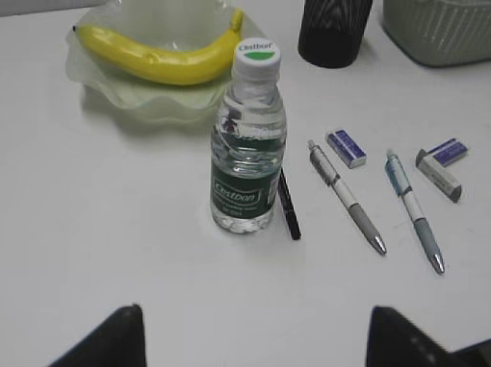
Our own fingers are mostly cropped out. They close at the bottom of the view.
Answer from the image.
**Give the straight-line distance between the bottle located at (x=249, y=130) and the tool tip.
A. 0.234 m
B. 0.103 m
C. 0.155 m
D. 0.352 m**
A.

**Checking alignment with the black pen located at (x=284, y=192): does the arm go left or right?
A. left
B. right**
B.

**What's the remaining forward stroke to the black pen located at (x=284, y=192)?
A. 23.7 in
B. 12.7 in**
B.

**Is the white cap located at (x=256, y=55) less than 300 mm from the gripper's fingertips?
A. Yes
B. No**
A.

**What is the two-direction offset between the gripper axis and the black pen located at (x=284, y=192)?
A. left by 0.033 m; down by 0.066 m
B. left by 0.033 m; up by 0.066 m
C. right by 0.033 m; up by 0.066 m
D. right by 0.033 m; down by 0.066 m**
D.

